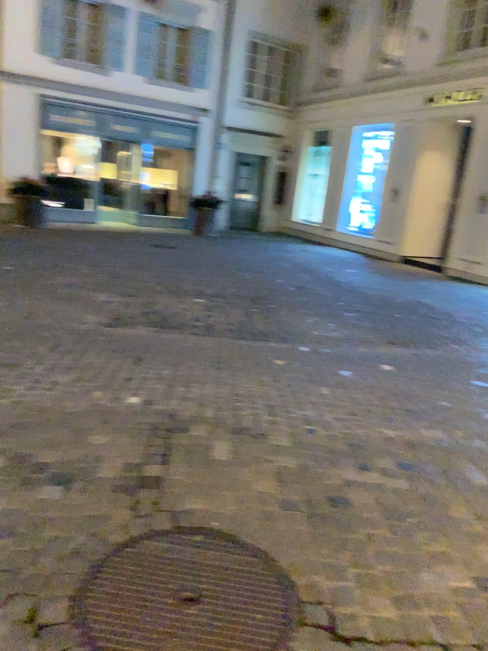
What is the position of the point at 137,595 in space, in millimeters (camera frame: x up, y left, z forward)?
(-906, 346, 1769)

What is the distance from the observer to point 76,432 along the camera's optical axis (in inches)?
108

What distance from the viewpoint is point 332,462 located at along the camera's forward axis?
270cm

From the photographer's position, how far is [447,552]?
6.99ft

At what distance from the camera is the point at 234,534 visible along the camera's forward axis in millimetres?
2109

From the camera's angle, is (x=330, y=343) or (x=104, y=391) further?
(x=330, y=343)

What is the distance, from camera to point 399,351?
4.80 meters

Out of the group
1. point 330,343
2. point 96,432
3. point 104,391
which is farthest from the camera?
point 330,343

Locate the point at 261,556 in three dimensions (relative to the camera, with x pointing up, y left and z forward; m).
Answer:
(-0.88, -0.07, 2.00)

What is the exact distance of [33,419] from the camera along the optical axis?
2811 millimetres

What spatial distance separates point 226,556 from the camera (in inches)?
78.0

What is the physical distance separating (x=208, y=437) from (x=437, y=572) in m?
1.27

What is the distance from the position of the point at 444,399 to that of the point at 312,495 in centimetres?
173

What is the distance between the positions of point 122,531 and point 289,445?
1.06m

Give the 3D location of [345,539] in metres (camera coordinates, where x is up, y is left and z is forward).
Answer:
(-0.87, -0.41, 2.14)

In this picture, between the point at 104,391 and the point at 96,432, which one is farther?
the point at 104,391

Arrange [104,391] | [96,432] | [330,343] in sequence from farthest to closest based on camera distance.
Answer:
[330,343]
[104,391]
[96,432]

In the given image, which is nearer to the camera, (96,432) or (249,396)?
(96,432)

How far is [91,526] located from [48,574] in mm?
278

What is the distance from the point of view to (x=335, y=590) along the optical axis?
1866 mm

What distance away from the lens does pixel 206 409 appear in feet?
10.4

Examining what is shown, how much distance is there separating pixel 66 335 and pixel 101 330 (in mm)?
333

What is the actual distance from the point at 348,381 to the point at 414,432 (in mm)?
797
